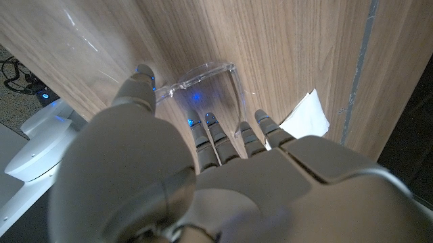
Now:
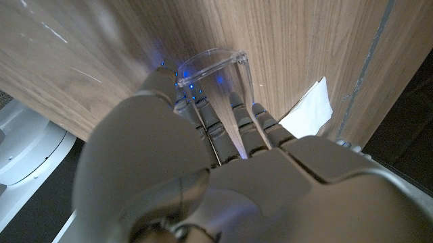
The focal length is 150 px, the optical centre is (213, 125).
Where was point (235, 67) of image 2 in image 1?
[229, 76]
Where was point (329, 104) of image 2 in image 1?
[324, 116]
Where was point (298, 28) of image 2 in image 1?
[283, 45]
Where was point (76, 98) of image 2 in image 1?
[98, 94]
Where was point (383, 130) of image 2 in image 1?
[391, 149]
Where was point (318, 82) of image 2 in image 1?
[310, 93]
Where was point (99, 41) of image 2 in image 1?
[120, 51]
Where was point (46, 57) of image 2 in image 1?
[81, 61]
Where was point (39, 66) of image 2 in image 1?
[75, 68]
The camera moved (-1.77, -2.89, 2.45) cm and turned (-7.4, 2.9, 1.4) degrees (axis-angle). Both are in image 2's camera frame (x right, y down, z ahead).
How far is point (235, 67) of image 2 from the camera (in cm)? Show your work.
Match in image 1: (229, 76)
Lens distortion: small
Corrected for the turn = (229, 76) rotated by (7.4, -2.9, -1.4) degrees = (220, 53)
Parallax in x = 220 - 235 = -15 px
Pixels from centre = 220 - 213 = 7 px
Depth = (focal length · move right - pixels from centre · move ahead) / parallax = (150 · (-1.77) - 7 · 2.45) / (-15) = (-265.5 - 17.15) / (-15) = -282.65 / (-15) = 18.8 cm
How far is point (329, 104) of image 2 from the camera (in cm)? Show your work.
Match in image 1: (324, 116)
Lens distortion: small
Corrected for the turn = (324, 116) rotated by (7.4, -2.9, -1.4) degrees = (314, 94)
Parallax in x = 314 - 329 = -15 px
Pixels from centre = 314 - 213 = 101 px
Depth = (focal length · move right - pixels from centre · move ahead) / parallax = (150 · (-1.77) - 101 · 2.45) / (-15) = (-265.5 - 247.45) / (-15) = -512.95 / (-15) = 34.2 cm
